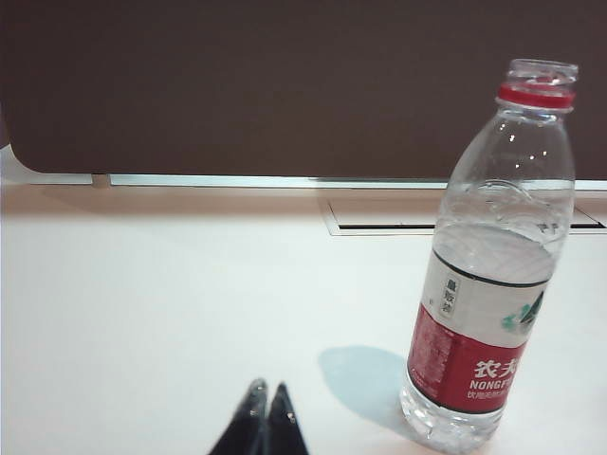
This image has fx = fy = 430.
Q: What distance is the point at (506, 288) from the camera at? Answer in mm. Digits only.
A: 215
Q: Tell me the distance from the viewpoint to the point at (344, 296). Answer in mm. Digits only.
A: 418
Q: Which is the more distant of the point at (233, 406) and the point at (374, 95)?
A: point at (374, 95)
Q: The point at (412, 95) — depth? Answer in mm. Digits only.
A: 605
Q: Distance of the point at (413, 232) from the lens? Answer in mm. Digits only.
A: 552
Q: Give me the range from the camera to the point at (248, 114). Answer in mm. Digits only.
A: 593
